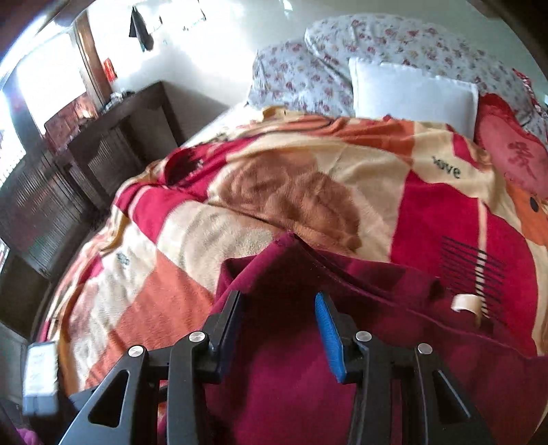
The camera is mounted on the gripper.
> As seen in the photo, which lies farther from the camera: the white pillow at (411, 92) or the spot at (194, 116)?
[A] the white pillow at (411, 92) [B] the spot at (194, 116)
[B]
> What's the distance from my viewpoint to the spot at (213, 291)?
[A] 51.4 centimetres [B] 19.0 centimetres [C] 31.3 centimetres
[B]
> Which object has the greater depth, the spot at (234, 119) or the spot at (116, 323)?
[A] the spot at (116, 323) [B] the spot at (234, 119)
[B]
